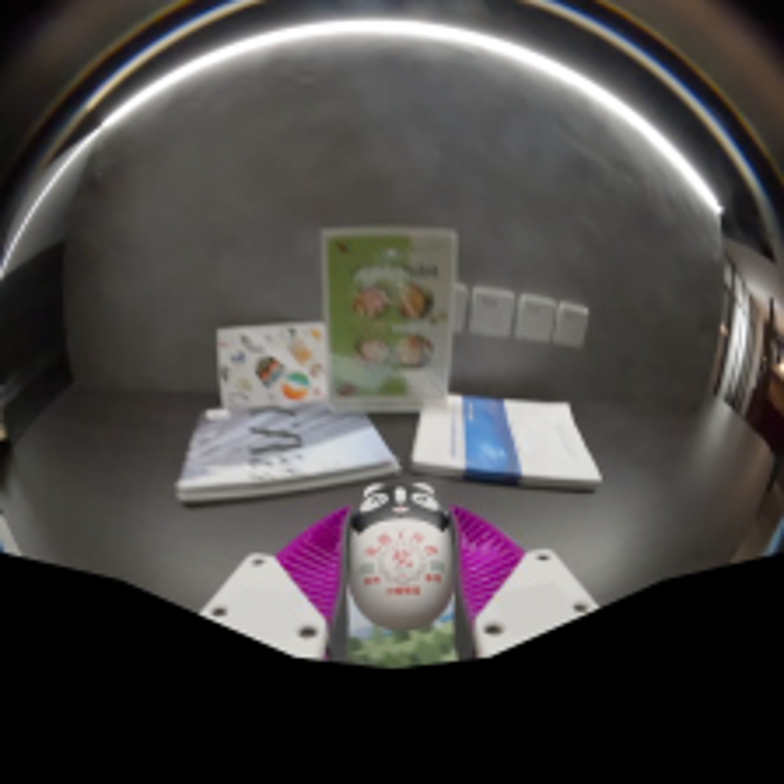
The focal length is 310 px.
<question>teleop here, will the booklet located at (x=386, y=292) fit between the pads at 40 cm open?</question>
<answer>Yes.</answer>
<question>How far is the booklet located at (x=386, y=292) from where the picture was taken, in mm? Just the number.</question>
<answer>471</answer>
